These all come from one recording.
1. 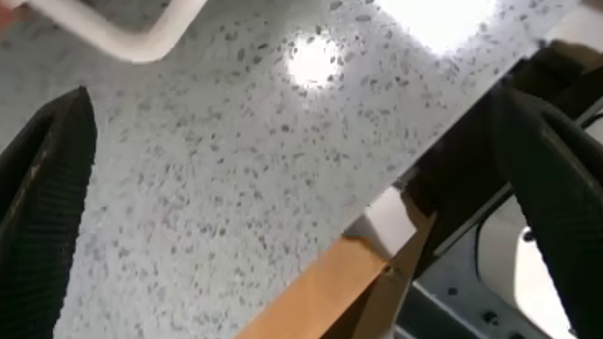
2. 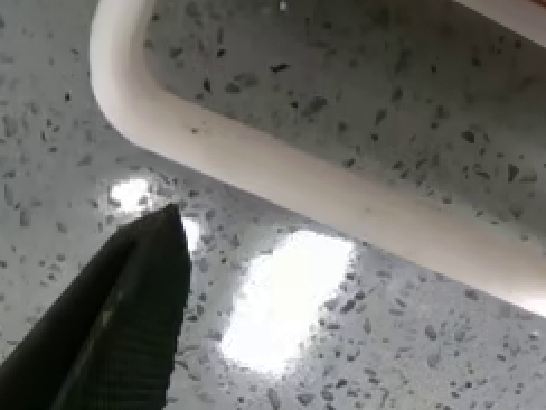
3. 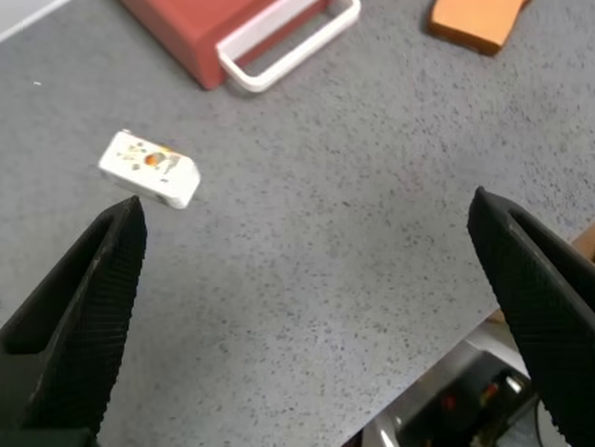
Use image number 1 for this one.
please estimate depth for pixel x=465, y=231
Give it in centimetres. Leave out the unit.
34
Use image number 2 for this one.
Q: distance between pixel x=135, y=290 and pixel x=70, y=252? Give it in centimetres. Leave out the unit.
8
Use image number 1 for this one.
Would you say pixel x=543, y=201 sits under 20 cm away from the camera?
yes
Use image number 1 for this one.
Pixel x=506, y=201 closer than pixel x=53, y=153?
no
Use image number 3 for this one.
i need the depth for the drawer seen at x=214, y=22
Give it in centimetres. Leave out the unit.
39
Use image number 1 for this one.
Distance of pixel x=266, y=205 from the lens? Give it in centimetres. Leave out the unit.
25
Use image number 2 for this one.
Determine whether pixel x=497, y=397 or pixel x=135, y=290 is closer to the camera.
pixel x=135, y=290
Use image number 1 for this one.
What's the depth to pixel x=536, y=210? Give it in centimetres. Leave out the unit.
11
